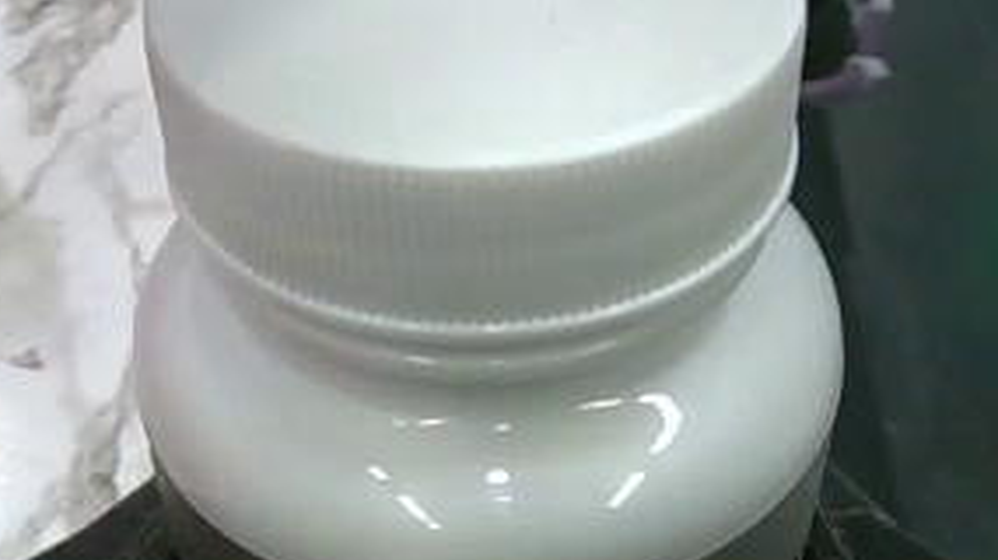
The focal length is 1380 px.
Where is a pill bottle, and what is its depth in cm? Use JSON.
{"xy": [484, 337], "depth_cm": 7.4}
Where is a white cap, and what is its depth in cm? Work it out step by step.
Location: (477, 75)
Edges: (155, 84), (796, 84)
Span in pixels = 796 - 155 = 641 px
Actual span: about 3.5 cm
Distance from the camera = focal length * actual span / span in pixels = 1380 * 3.5 / 641 = 7.5 cm
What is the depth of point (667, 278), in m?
0.075
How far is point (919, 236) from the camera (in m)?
0.501
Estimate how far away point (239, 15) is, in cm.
7.6
